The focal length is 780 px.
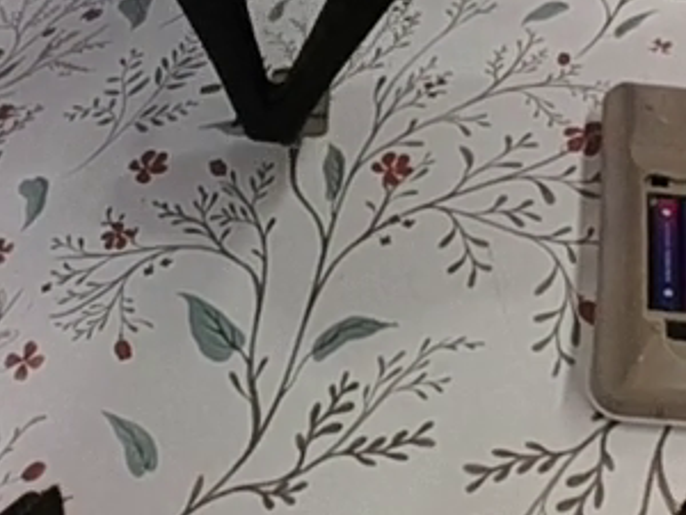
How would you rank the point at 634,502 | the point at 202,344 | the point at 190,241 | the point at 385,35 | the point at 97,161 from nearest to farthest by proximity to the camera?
the point at 634,502
the point at 202,344
the point at 190,241
the point at 97,161
the point at 385,35

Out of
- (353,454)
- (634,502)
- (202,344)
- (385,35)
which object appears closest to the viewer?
(634,502)

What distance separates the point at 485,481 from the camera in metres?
0.205

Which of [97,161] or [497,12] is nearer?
[97,161]

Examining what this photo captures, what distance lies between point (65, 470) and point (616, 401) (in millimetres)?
159

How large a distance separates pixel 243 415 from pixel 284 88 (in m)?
0.099

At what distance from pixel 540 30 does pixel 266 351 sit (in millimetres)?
186

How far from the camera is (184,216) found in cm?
28.0

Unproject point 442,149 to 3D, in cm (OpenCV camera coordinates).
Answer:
(3.7, -4.0, 28.5)

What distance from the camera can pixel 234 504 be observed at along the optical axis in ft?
0.690

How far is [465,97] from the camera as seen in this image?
30.1cm

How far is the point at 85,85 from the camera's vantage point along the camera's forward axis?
1.111 feet

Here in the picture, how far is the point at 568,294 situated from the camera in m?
0.238

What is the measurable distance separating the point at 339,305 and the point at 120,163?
0.115 meters

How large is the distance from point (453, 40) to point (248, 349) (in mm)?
166

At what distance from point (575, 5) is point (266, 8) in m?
0.146

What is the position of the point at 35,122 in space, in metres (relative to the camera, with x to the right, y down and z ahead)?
(-0.137, -0.057, 0.326)

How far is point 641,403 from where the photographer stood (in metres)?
0.197

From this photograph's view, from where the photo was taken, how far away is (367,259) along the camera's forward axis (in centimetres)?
25.7

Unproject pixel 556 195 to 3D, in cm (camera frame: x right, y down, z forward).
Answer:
(7.4, -2.1, 26.4)

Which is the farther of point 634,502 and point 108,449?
point 108,449

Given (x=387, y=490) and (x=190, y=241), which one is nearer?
(x=387, y=490)

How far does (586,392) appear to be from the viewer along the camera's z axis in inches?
8.53
